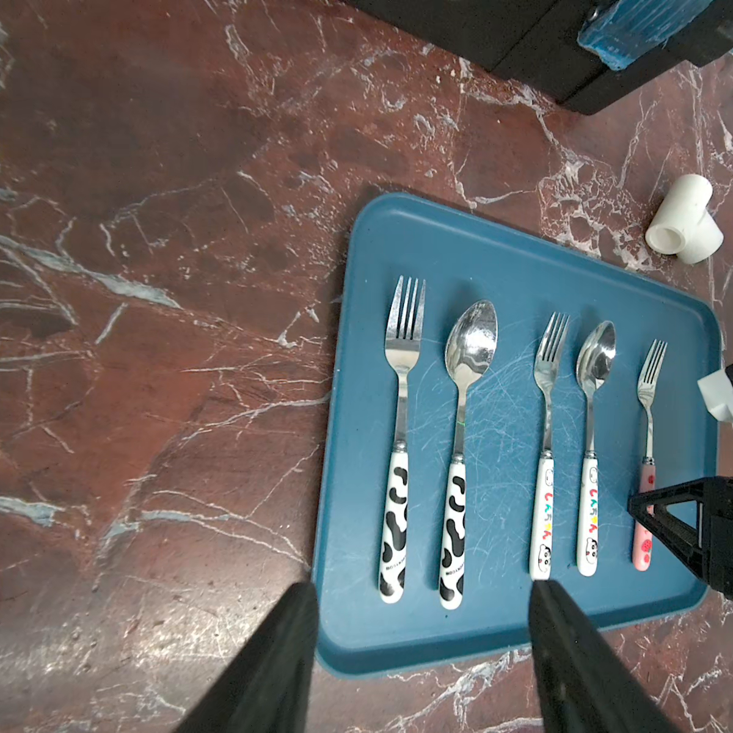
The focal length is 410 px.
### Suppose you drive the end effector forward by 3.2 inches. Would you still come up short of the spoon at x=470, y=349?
yes

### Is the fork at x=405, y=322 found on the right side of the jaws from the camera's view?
no

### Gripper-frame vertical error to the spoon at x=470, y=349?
down: 2.2 centimetres

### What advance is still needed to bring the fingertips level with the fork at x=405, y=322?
~17.7 centimetres

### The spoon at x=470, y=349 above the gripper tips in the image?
yes

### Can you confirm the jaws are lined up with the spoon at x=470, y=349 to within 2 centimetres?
no

